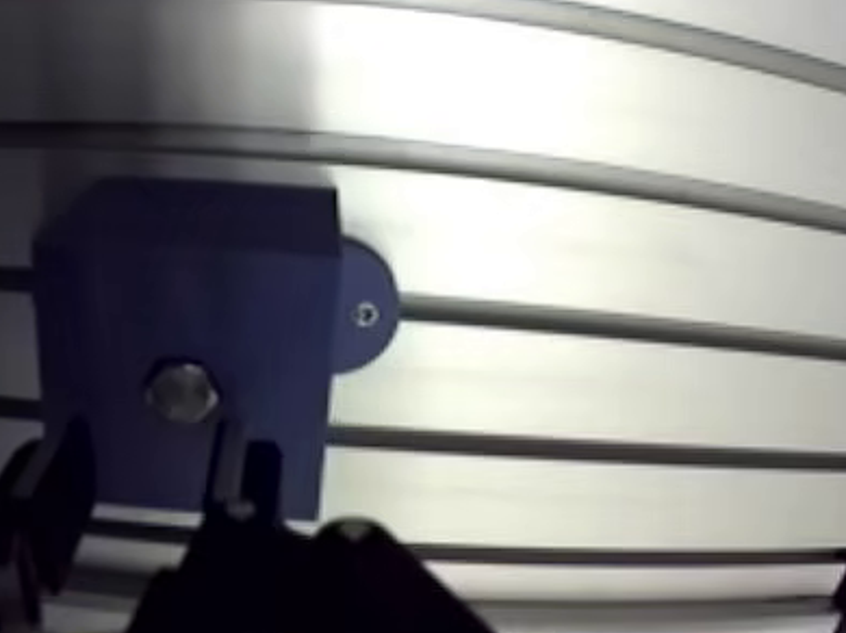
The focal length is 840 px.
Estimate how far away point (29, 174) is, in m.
0.252
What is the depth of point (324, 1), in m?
0.229
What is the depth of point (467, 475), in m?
0.298
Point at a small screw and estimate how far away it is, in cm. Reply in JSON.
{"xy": [367, 315], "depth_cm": 26.3}
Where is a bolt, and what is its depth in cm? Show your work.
Position in the image: (181, 393)
Edge pixels: (146, 393), (218, 393)
Size in pixels = 218 - 146 = 72 px
Physical size ≈ 1.8 cm
Depth = focal length * physical size / size in pixels = 840 * 1.8 / 72 = 21.0 cm
